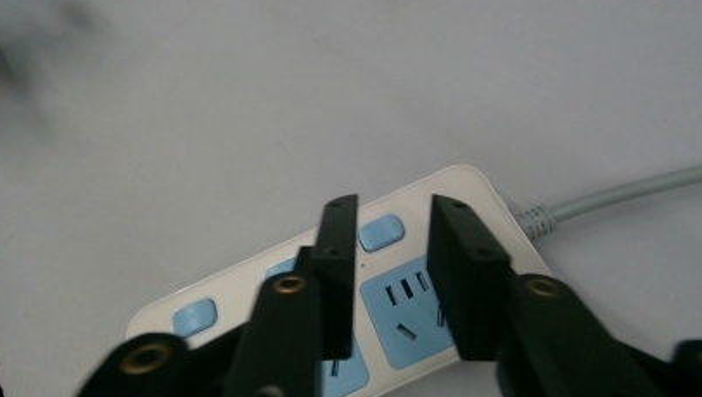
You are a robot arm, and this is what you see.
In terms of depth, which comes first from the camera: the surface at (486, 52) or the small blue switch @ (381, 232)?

The small blue switch @ (381, 232).

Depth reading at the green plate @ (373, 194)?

Not found.

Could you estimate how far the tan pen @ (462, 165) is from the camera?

Tan pen not found.

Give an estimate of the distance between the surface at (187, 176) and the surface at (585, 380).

0.221 m.

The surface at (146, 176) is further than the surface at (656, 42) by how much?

0.041 m.

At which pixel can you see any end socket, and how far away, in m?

(412, 321), 0.135 m

